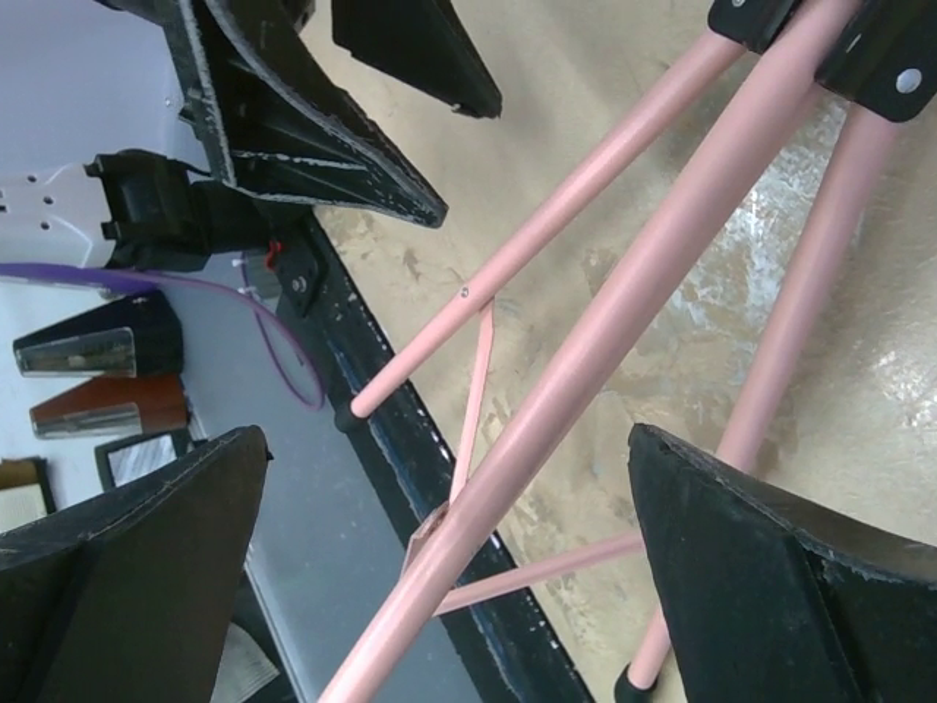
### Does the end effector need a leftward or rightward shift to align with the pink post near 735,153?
right

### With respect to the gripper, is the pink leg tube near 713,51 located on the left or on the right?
right

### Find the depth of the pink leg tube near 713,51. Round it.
19 centimeters

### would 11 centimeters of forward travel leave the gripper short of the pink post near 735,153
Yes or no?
no

